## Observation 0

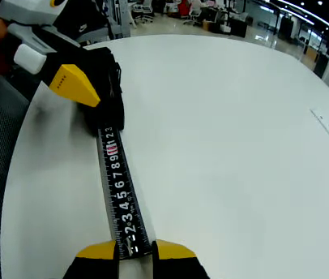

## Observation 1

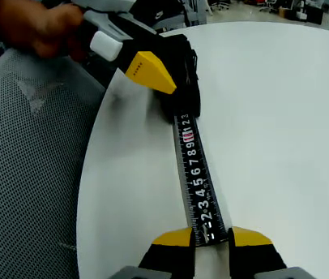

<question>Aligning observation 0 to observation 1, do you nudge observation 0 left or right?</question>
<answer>Right</answer>
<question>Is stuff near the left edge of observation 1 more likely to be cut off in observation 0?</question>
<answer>Yes</answer>
